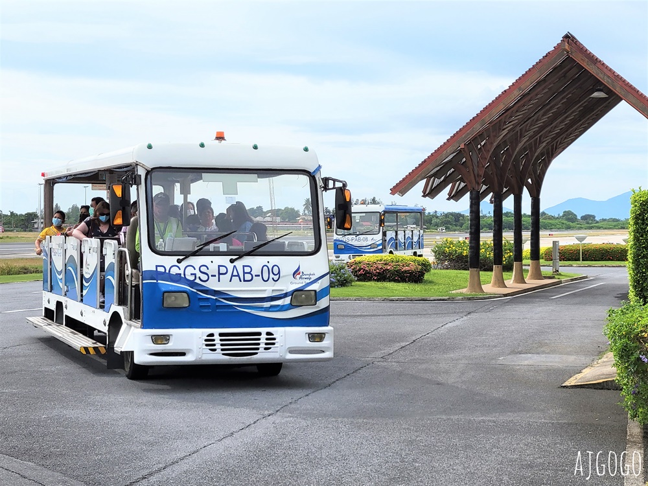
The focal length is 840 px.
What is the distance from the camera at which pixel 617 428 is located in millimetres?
7672

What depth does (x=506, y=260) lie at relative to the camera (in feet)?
115

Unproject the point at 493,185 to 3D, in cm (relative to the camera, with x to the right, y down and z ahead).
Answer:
(511, -175, 2547)

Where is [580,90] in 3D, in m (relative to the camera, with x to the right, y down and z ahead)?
(7.30, -4.35, 24.05)

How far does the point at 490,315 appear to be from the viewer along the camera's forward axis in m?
18.4

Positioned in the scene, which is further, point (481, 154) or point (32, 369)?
point (481, 154)

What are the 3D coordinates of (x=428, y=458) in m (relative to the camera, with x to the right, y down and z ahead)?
(0.82, 1.69, 6.63)

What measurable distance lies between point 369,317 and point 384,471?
1152cm

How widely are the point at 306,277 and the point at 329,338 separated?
77 cm

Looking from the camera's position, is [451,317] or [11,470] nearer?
[11,470]

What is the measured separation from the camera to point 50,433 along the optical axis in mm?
7336

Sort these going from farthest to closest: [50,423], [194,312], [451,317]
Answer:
[451,317], [194,312], [50,423]

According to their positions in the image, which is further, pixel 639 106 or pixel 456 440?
pixel 639 106

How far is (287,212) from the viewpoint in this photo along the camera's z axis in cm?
1019

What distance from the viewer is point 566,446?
7.03 meters

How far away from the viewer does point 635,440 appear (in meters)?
7.16

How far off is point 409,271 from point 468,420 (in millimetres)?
19228

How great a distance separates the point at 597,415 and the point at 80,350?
6.23 meters

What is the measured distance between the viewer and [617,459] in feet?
21.7

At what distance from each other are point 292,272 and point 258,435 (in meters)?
2.87

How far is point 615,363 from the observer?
7688mm

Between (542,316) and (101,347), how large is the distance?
1057 centimetres

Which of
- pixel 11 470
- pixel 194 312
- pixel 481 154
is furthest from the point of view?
pixel 481 154
